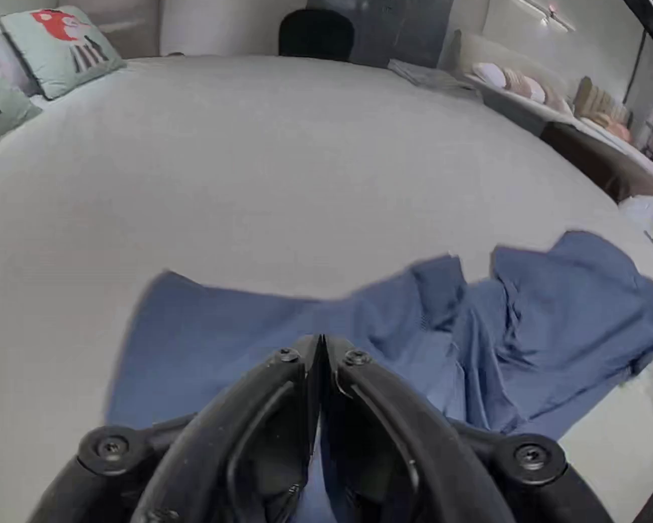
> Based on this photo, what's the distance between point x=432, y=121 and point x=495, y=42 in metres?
Just about 2.857 metres.
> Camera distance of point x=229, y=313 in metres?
Its depth is about 0.172 metres.
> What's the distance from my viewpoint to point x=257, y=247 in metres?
Roughly 0.215 metres from the viewpoint.
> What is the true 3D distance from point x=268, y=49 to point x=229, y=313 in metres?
Around 2.702 metres, point to point.
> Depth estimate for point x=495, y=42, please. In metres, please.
Its depth is about 2.004 metres.
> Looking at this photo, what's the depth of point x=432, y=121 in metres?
It's roughly 0.533 metres from the lens.
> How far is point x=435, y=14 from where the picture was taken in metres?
1.925 metres from the camera.
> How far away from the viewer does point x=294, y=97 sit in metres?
About 0.509 metres from the camera.
